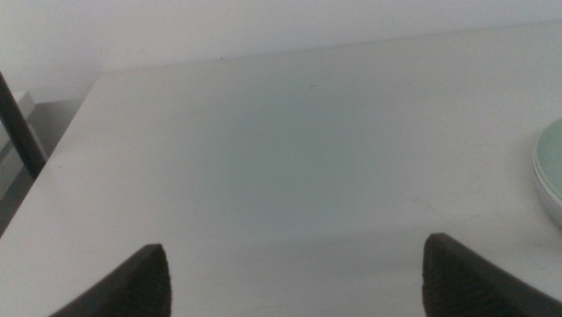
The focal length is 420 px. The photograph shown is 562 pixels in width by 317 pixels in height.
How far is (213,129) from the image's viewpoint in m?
0.465

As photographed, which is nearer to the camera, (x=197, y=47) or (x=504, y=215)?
(x=504, y=215)

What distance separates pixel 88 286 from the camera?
297mm

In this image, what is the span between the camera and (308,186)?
0.364 meters

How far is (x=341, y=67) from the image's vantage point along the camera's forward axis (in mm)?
574

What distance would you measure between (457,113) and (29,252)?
16.57 inches

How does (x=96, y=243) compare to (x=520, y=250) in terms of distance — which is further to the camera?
(x=96, y=243)

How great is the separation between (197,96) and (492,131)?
0.348 m

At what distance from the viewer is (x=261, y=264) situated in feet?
0.970

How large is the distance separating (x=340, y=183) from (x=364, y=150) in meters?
0.057

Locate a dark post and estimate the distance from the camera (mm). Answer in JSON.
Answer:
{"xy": [13, 115], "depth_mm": 375}

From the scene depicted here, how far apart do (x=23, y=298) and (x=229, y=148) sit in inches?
8.42

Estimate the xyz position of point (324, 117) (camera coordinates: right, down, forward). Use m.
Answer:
(0.048, -0.045, 0.464)

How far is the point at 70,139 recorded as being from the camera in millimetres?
481

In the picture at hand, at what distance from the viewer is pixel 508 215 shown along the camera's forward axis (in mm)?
310

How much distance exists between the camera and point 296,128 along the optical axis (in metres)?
0.448

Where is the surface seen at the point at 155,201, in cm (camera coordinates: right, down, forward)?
(-11.0, 3.8, 36.8)

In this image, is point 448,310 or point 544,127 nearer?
point 448,310
